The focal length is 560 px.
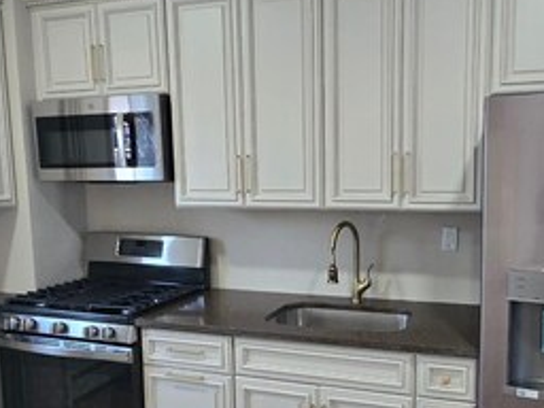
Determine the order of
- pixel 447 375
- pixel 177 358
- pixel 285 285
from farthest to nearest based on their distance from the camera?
pixel 285 285
pixel 177 358
pixel 447 375

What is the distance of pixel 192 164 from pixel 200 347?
2.92 feet

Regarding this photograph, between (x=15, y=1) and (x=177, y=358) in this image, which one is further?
(x=15, y=1)

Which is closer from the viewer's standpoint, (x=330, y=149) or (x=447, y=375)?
(x=447, y=375)

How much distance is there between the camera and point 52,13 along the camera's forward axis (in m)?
3.11

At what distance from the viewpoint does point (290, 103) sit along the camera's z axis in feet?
8.56

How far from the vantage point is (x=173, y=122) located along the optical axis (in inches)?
113

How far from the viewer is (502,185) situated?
70.1 inches

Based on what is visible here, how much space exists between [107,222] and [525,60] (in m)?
2.44

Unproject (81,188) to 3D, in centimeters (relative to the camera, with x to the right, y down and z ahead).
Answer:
(-108, -8, 349)

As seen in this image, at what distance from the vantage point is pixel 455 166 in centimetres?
231

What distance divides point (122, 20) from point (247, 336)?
65.8 inches

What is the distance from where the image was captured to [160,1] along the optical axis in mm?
2838

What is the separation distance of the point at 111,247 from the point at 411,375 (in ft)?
6.48

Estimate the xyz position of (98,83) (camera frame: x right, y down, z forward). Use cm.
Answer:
(-83, -59, 301)

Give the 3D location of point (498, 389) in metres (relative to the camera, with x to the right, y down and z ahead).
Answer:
(0.79, 0.65, 1.82)

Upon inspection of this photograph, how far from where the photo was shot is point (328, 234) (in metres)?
2.88

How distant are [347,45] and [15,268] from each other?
2.12 metres

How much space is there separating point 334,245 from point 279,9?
1.12 metres

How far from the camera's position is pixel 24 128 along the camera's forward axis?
3141 mm

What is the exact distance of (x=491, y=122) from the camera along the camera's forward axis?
1.80m

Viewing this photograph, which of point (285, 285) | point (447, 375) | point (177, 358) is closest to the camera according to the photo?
point (447, 375)

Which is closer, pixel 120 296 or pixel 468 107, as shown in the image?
pixel 468 107
